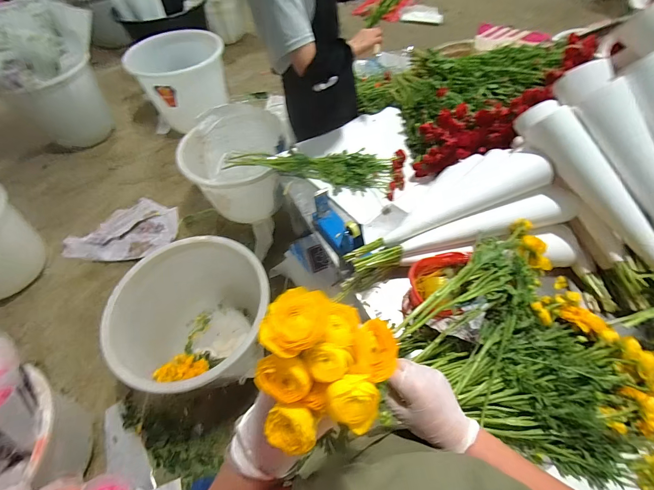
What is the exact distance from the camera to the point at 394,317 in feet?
2.474

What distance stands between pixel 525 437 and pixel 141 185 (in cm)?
246.6

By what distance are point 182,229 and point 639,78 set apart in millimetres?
1993

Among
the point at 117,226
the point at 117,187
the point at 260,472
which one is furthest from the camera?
the point at 117,187

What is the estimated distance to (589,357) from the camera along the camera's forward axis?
2.064 feet

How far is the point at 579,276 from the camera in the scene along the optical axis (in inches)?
29.79

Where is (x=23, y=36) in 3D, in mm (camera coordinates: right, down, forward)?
(-1841, -1265, 1930)

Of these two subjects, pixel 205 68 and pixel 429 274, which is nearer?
pixel 429 274

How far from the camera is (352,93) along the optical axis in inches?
42.47

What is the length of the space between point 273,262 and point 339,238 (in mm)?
1064

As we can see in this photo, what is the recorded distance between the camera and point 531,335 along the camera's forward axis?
0.651m

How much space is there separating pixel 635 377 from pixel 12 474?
1.531 meters

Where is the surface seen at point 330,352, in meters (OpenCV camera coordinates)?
(0.002, 0.064, 0.190)

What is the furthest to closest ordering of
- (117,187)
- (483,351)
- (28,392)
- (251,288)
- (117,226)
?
1. (117,187)
2. (117,226)
3. (251,288)
4. (28,392)
5. (483,351)

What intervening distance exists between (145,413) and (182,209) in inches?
47.59

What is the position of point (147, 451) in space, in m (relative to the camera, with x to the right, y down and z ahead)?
(-0.734, 0.845, 1.300)

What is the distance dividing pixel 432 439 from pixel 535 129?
26.41 inches

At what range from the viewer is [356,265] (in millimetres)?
735

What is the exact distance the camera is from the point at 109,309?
1.117m

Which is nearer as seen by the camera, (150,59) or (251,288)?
(251,288)

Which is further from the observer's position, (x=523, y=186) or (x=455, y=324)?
(x=523, y=186)

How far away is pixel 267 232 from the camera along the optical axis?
5.846ft

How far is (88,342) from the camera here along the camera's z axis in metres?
1.537
